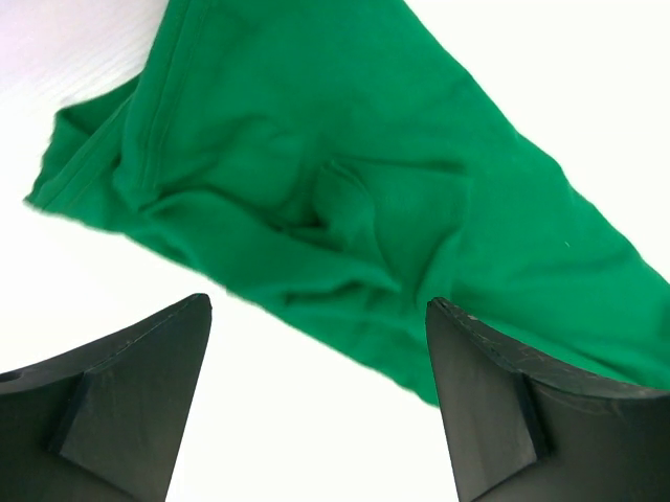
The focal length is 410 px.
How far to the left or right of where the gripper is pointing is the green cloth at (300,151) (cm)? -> 1.0 cm left, more or less.
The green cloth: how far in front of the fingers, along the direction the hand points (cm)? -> Close to 8.9 cm.
